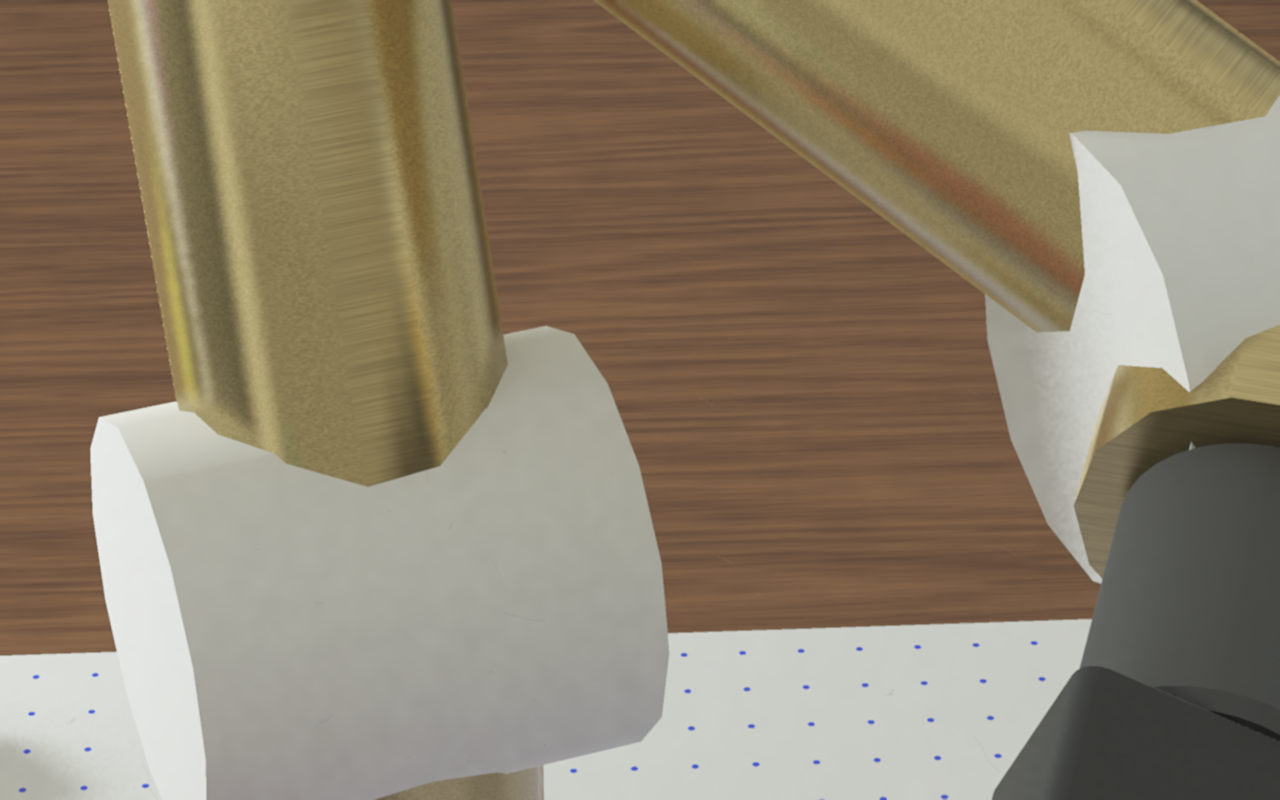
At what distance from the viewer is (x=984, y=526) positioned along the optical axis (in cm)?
252.9

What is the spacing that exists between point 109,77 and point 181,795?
211.1 cm

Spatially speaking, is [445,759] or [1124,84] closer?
[1124,84]

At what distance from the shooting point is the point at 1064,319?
872mm

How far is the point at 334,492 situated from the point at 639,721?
0.318 feet

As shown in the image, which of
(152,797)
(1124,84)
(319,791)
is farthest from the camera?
(152,797)

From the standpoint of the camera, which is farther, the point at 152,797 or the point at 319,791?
the point at 152,797

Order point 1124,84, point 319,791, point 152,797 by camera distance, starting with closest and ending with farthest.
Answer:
point 1124,84 < point 319,791 < point 152,797

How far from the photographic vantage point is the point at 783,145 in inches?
115.12

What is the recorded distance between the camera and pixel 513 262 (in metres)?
2.79

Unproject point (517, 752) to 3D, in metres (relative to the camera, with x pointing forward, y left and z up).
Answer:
(0.946, 0.029, -0.083)

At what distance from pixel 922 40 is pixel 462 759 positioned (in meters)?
0.21

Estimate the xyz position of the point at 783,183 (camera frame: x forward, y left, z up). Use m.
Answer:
(2.879, -0.103, 0.156)

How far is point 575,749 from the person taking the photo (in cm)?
96.2

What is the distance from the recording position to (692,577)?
8.151 ft

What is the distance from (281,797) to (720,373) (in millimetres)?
1758

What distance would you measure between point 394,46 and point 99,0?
2.25m

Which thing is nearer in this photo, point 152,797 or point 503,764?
point 503,764

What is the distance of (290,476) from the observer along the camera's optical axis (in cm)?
91.6

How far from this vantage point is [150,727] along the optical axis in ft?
3.18

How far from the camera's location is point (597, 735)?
954 millimetres

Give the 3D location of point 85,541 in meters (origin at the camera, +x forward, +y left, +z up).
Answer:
(2.518, 0.350, -0.089)

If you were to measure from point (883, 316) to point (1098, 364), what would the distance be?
1872 millimetres
